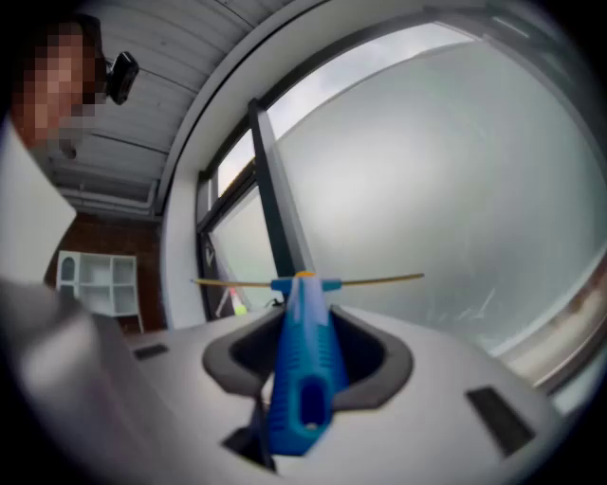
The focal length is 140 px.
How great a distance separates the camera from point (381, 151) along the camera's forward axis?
1.413ft

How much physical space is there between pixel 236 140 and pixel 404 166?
4.399 ft

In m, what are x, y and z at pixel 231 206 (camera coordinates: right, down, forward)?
(-0.481, -0.211, 0.830)

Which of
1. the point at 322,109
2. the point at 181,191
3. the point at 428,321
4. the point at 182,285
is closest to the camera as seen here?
the point at 428,321

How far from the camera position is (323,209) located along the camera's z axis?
0.54 m

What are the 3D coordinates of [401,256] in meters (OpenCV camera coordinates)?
(0.285, 0.052, 0.382)

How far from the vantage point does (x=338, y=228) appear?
0.50m

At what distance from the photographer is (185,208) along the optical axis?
1.04 meters

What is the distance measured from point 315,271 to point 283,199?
1.037ft

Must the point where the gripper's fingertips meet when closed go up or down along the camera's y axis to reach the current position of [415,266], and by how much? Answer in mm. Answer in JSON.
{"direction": "down", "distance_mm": 29}

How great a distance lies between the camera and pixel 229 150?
43.93 inches

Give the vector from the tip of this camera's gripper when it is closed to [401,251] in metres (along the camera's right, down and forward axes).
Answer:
(0.293, -0.015, 0.277)

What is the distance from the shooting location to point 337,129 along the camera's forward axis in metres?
0.54

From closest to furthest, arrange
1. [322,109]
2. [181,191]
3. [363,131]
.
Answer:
[363,131] → [322,109] → [181,191]

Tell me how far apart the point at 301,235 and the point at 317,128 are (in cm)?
53.6

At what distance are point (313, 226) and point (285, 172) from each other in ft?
1.10

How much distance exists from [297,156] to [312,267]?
1.756ft

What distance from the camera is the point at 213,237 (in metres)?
1.10

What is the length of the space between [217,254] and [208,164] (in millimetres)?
990

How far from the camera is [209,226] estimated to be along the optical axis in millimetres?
962

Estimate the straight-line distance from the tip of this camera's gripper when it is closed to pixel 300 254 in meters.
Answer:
0.40

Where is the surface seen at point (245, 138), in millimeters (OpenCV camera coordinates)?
(-545, -881, 1033)

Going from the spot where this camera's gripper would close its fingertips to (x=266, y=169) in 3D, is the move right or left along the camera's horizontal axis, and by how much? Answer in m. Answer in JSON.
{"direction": "left", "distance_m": 0.177}

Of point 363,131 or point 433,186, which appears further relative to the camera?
point 363,131

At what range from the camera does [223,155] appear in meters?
1.15

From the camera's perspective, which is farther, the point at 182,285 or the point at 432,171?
the point at 182,285

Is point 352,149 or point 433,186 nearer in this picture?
point 433,186
